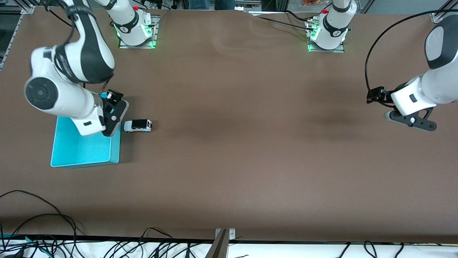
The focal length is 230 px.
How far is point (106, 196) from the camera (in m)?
1.005
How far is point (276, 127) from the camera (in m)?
1.107
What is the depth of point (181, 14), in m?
1.319
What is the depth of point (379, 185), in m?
1.027
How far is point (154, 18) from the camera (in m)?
1.311
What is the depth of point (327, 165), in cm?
105.0
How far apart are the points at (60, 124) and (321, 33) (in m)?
1.318
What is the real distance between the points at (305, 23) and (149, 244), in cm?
133.2
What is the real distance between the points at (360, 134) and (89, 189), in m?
1.247
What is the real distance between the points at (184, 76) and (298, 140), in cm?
64.5
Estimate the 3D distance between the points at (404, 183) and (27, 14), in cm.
214.6
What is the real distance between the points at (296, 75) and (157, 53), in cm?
73.7
